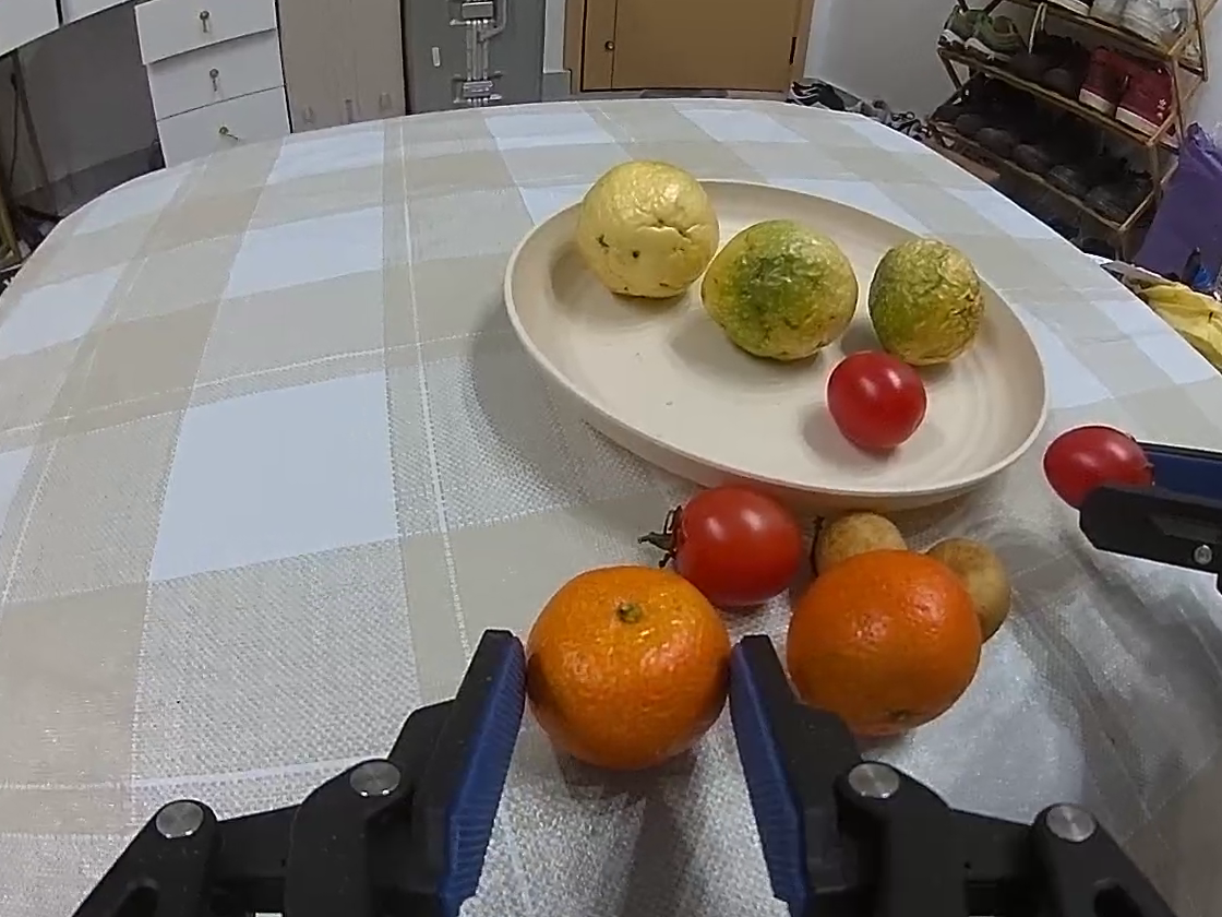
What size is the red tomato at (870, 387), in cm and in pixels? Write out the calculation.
True span ~ 3.0 cm
Endpoints: (854, 354), (899, 444)
Span in pixels = sqrt((899 - 854)**2 + (444 - 354)**2) = 101 px
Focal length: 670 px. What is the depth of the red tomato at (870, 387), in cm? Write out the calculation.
Depth = focal length * true span / span in pixels = 670 * 3.0 / 101 = 19.9 cm
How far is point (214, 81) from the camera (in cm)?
116.0
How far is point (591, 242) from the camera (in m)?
0.228
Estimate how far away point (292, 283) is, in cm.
25.9
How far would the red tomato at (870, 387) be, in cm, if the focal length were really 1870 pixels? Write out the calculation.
Depth = focal length * true span / span in pixels = 1870 * 3.0 / 101 = 55.5 cm
